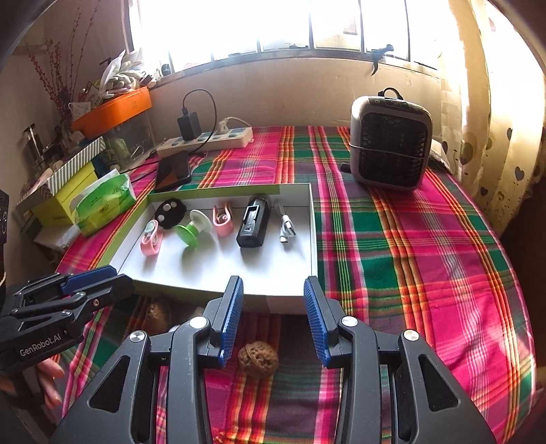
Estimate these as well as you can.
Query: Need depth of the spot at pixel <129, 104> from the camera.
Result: The spot at pixel <129, 104> sits 40.1 centimetres from the camera.
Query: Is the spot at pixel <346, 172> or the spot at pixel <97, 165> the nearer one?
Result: Of the spot at pixel <346, 172> and the spot at pixel <97, 165>, the one in front from the camera's view is the spot at pixel <346, 172>.
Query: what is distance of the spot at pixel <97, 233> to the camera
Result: The range from the camera to the spot at pixel <97, 233> is 28.6 centimetres.
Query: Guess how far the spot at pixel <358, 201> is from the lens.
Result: The z-distance from the camera to the spot at pixel <358, 201> is 26.5 centimetres.
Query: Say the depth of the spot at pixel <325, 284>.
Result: The z-distance from the camera to the spot at pixel <325, 284> is 18.7 centimetres.
